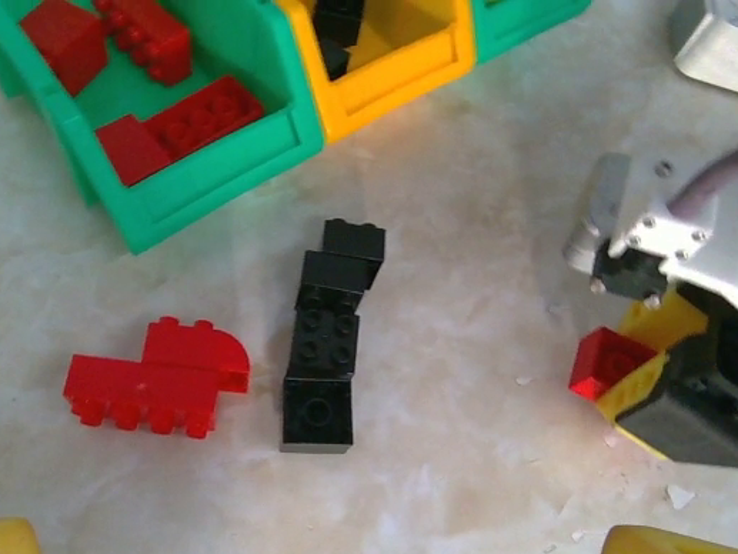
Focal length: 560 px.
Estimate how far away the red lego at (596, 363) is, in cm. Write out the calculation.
Actual span: about 3.7 cm
Edges: (570, 384), (630, 338)
Span in the image = sqrt((630 - 570)^2 + (384 - 338)^2) = 76 px
Distance from the camera = focal length * actual span / span in the image = 560 * 3.7 / 76 = 27.3 cm
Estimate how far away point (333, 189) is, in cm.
33.3
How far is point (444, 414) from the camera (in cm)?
28.8
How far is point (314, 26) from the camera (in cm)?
35.6
